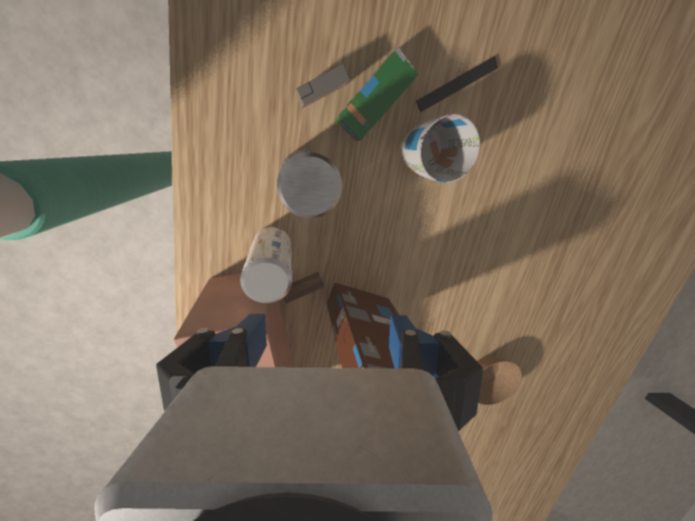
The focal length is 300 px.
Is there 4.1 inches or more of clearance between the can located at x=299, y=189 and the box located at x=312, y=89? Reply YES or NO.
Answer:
NO.
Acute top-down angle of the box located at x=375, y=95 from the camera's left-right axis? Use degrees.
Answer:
Around 47 deg.
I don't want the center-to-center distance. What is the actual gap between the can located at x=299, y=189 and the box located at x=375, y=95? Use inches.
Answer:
Around 1.9 inches.
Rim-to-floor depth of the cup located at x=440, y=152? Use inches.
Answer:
Around 3.2 inches.
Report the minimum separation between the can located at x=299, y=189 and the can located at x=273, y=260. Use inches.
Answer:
Around 1.9 inches.
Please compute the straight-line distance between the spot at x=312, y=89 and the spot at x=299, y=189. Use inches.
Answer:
Around 5.1 inches.
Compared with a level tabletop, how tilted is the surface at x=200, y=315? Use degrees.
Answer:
Around 90 deg.
